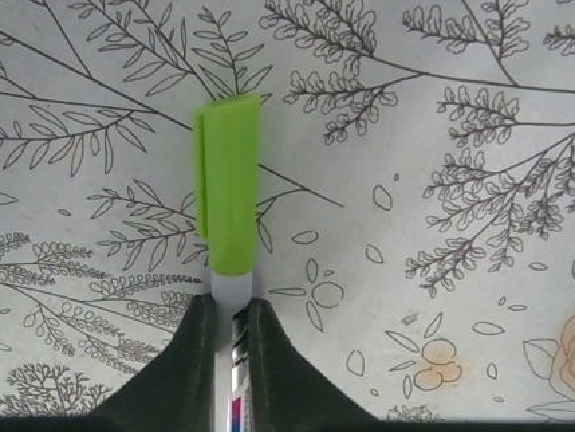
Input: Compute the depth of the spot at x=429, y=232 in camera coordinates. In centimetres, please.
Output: 14.4 centimetres
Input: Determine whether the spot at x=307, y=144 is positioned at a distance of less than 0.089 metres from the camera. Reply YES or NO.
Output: NO
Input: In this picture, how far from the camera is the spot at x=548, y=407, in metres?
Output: 0.171 metres
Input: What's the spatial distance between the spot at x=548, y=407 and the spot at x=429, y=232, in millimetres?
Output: 71 millimetres
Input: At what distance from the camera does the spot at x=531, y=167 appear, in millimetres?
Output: 139 millimetres
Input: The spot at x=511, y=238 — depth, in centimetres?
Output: 14.6 centimetres
